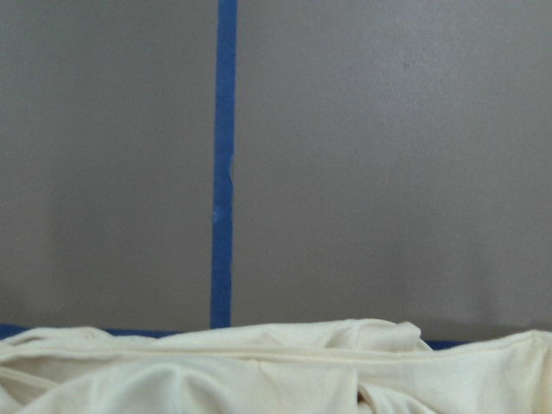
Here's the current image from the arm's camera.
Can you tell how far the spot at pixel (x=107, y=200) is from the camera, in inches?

7.8 in.

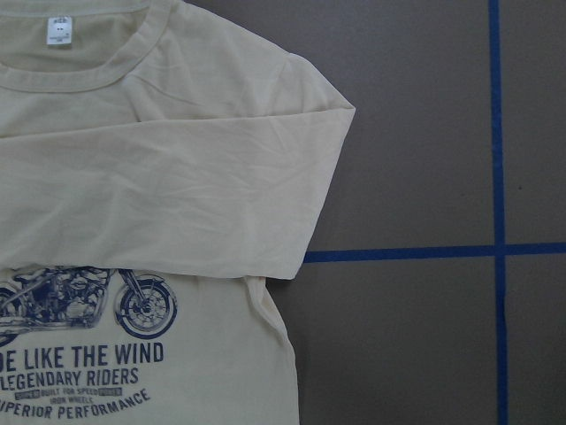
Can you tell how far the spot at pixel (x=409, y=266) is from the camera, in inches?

14.6 in.

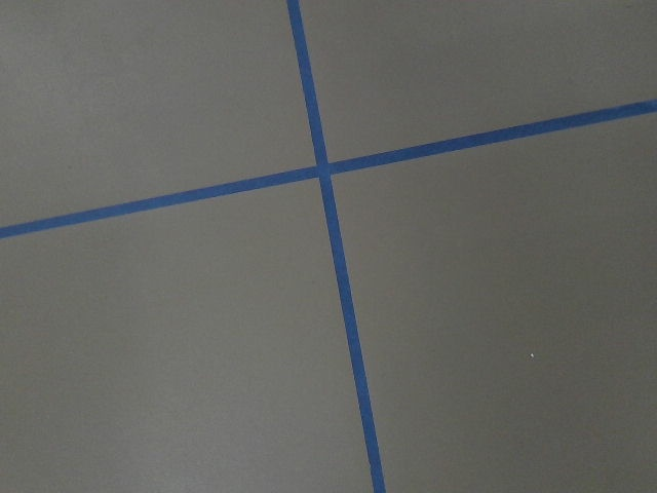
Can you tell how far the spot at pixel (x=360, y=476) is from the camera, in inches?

16.0 in.

